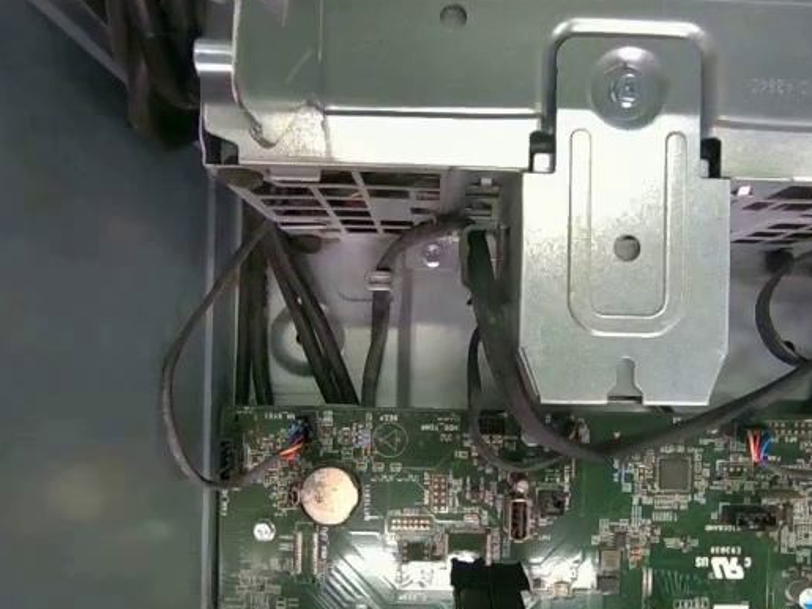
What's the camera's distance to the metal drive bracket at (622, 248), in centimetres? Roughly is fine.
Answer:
14 centimetres, roughly.
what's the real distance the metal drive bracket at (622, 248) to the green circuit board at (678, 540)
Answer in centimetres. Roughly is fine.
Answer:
The distance is about 13 centimetres.
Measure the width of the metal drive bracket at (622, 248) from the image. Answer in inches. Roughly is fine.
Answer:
Close to 2 inches.
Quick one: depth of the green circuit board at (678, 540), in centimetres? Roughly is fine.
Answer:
Roughly 23 centimetres.
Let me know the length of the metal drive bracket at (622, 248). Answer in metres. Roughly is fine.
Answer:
Estimated 0.09 metres.
